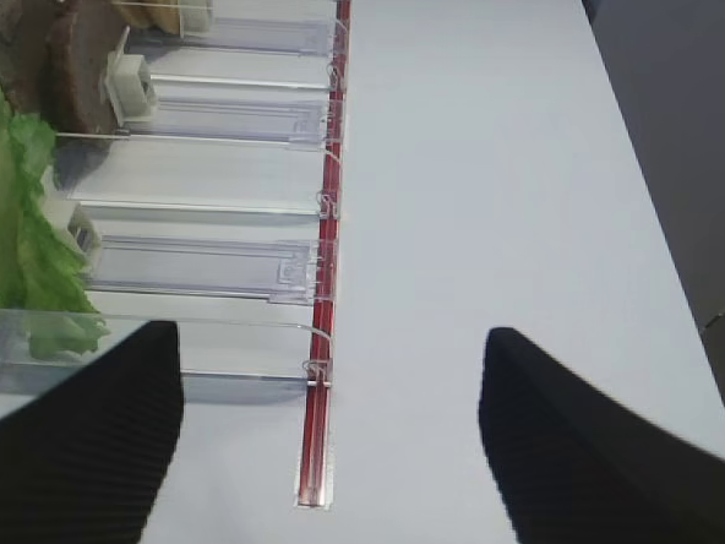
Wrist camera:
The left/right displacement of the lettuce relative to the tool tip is 15.9 cm to the left.
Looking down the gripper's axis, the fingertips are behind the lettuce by 16.3 cm.
